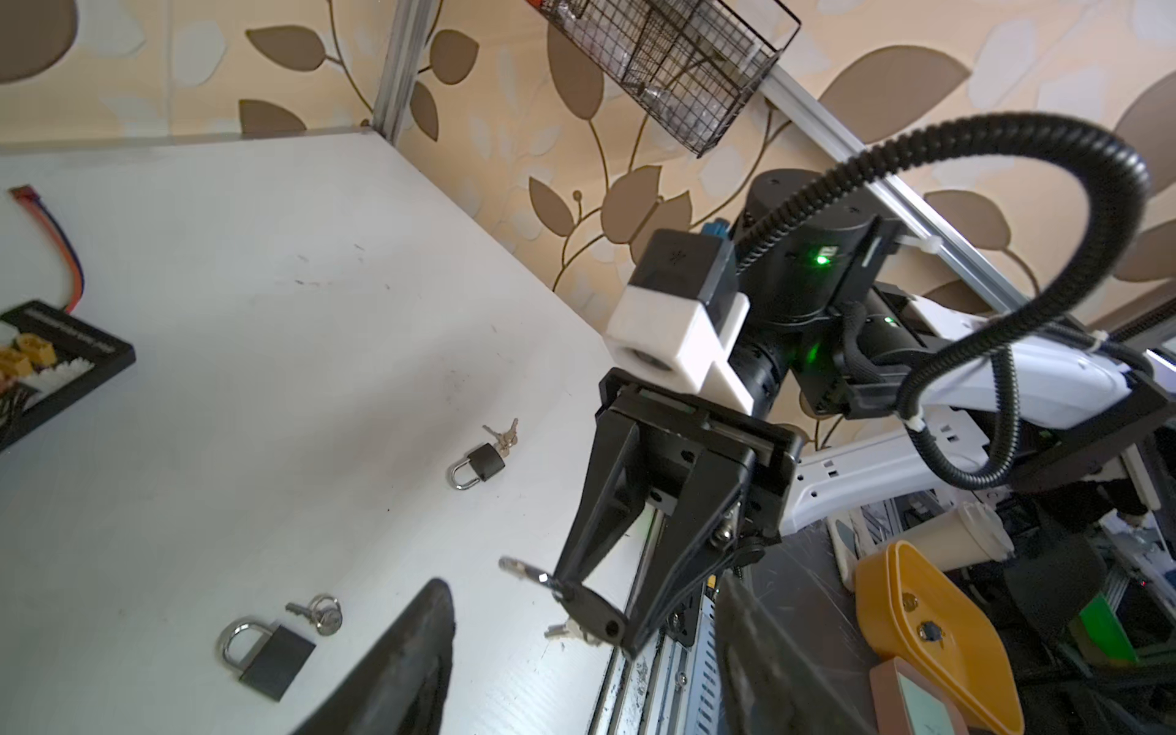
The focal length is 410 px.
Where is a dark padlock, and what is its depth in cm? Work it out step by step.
Location: (271, 669)
Endpoints: (223, 631), (296, 674)
Span in pixels = √((296 − 223)² + (674 − 631)²) = 85 px
Real span ≈ 5.3 cm
Distance = focal length × real span / span in pixels = 410 × 5.3 / 85 = 25.6 cm
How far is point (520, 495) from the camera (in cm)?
44.8
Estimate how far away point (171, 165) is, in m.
0.452
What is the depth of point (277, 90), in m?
0.566
